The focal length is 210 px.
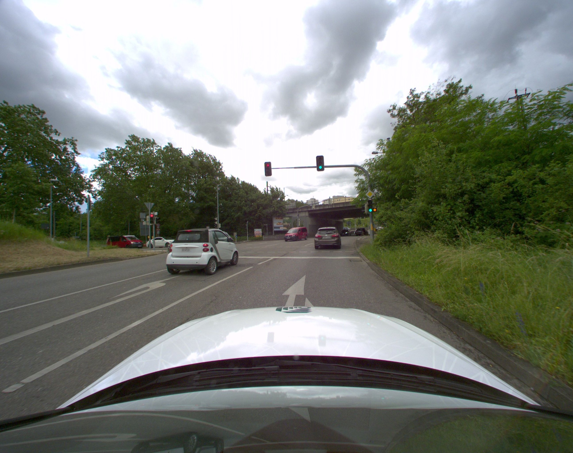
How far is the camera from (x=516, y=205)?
731cm

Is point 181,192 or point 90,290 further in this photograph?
point 181,192

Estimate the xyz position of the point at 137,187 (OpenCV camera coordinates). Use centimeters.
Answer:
(-2507, -609, 3505)

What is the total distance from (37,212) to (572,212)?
2315 cm

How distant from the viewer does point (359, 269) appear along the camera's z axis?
24.1 feet

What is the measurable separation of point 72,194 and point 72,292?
3363cm

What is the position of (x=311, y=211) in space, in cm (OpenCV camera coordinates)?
(440, -286, 4449)

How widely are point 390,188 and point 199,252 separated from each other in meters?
12.5

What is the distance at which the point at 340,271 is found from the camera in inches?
280

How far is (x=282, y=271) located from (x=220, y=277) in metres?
2.03

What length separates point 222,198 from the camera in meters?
46.1

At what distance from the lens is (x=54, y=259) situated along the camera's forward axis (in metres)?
9.43

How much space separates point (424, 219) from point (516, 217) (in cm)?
283

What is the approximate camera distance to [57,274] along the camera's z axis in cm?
746

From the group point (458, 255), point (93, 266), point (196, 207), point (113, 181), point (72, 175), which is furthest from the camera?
point (196, 207)

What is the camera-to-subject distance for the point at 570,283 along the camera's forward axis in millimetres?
2820

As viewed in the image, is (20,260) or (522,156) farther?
(20,260)

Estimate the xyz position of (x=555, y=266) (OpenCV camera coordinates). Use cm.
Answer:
(488, 76, 394)

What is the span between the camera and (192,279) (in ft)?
21.1

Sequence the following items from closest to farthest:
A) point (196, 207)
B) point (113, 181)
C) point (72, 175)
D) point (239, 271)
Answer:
point (239, 271)
point (72, 175)
point (113, 181)
point (196, 207)

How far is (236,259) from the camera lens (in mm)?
9176

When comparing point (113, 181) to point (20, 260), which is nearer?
point (20, 260)

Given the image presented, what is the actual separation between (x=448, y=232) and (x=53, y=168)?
43.3 m
